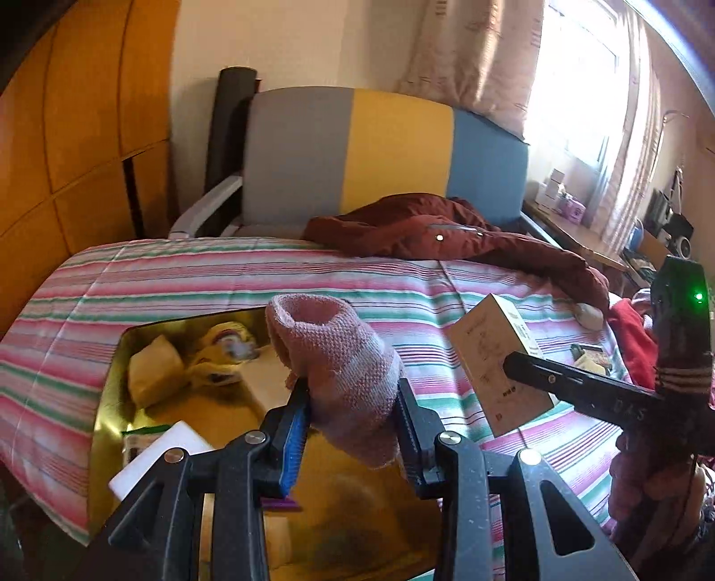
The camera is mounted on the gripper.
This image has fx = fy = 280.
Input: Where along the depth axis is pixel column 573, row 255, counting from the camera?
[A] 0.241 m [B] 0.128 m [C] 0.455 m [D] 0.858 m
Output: [C] 0.455 m
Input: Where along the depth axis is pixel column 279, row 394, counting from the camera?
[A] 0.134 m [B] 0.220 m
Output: [B] 0.220 m
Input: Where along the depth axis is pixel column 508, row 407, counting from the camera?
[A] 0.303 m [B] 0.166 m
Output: [B] 0.166 m
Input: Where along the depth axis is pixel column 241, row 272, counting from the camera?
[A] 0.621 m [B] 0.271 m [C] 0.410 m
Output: [C] 0.410 m
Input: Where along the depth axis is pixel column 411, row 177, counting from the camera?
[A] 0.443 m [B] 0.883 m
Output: [B] 0.883 m
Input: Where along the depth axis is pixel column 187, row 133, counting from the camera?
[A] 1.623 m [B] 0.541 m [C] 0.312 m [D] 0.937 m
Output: [D] 0.937 m
